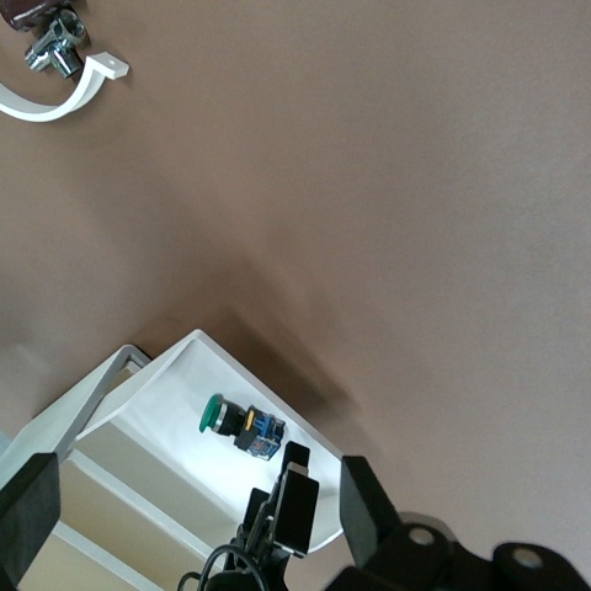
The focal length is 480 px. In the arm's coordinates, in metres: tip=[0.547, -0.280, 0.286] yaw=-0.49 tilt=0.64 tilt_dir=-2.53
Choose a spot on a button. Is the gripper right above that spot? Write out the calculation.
Button: at (241, 425)
Where the gripper would land: (330, 166)
Offset right in the picture ≈ -0.045 m
Offset up in the picture ≈ -0.227 m
Picture right, in the arm's axes = (cos(yaw), sin(yaw)) = (cos(-0.49), sin(-0.49)) = (0.882, -0.471)
Picture up, in the arm's axes = (-sin(yaw), cos(yaw)) = (0.471, 0.882)
Move = offset right × picture right + offset up × picture up = -0.045 × (0.882, -0.471) + (-0.227) × (0.471, 0.882) = (-0.147, -0.179) m
Target = tip + move = (0.547, -0.280) + (-0.147, -0.179) = (0.400, -0.459) m
Distance to move = √((-0.147)² + (-0.179)²) = 0.232 m
Lined up (within 0.02 m)? 0.232 ≥ 0.02, so no
